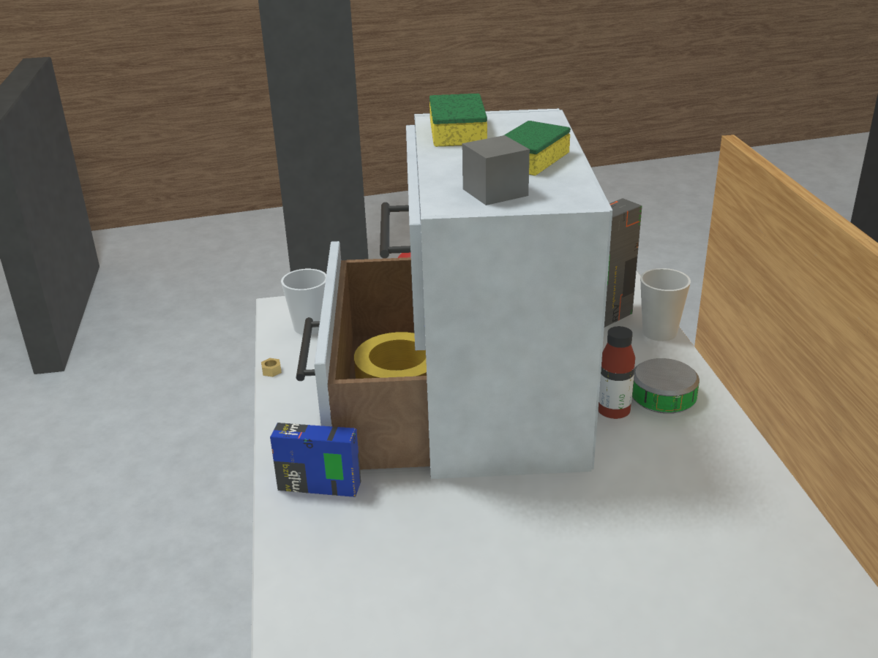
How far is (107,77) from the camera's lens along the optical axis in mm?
3589

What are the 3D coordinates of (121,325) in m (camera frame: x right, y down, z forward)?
(-1.069, -0.011, 3.177)

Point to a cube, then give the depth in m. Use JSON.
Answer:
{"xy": [495, 169], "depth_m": 0.946}

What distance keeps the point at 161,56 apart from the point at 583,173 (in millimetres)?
2979

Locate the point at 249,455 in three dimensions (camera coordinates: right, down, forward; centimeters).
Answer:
(-51.3, 34.3, 254.5)

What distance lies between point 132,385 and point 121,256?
3.138ft

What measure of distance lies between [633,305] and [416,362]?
37.9cm

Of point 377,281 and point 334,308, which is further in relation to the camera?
point 377,281

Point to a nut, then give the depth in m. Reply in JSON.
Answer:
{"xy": [271, 367], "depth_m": 1.294}

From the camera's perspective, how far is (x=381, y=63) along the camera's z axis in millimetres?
3843

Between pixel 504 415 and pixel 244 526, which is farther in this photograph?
pixel 244 526

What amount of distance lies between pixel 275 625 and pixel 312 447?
20.5cm

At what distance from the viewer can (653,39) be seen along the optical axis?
4.106 meters

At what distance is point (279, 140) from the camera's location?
8.922 feet

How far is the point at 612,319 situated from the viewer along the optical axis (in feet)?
4.571

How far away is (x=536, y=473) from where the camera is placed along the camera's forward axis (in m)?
1.103

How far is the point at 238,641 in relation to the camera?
1.997 metres

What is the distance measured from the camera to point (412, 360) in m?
1.273

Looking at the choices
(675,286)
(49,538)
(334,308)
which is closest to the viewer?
(334,308)
